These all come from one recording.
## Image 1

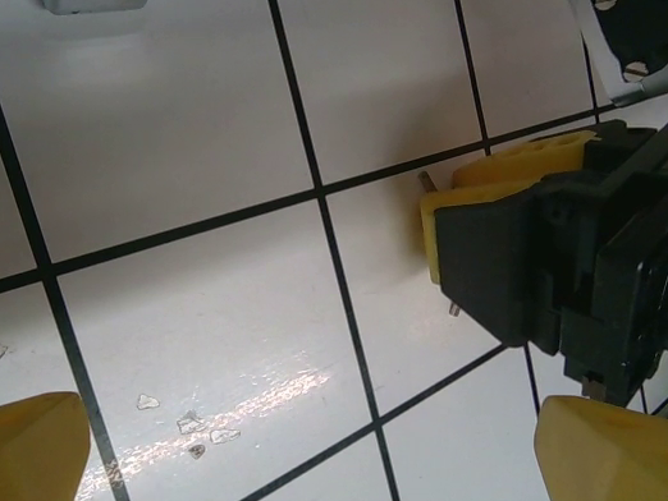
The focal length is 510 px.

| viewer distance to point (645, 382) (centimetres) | 33.7 |
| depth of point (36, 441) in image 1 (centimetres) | 7.6 |
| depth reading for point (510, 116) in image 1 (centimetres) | 26.0 |
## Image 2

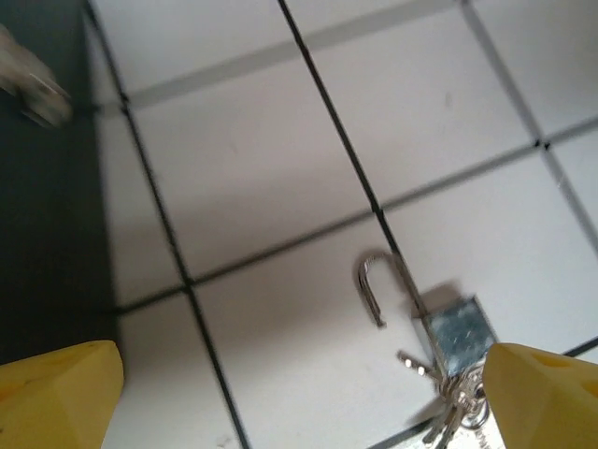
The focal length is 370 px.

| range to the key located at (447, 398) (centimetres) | 17.1 |
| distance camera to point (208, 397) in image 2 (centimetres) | 16.6 |
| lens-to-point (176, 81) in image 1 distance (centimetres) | 16.5 |
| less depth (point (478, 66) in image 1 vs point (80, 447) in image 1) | point (80, 447) in image 1 |
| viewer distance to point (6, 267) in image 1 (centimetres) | 13.9 |
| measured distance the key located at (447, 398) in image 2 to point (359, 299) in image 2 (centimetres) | 6.0 |
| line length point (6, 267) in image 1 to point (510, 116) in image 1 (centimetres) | 23.2 |
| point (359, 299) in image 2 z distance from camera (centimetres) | 17.8 |
